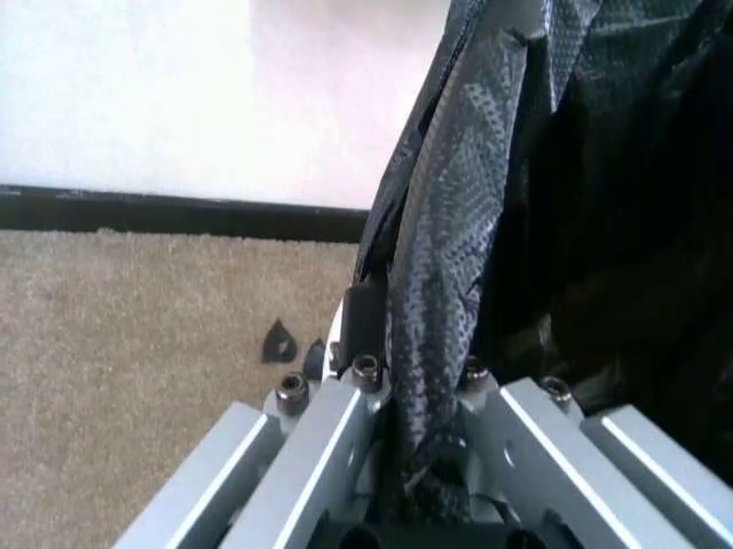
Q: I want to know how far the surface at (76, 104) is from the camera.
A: Looks like 37.5 cm.
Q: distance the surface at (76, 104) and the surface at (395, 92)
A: About 34.2 cm.
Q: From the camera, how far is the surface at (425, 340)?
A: Close to 9.0 cm.
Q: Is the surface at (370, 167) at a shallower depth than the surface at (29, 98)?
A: no
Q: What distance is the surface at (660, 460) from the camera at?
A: The depth is 6.8 cm.
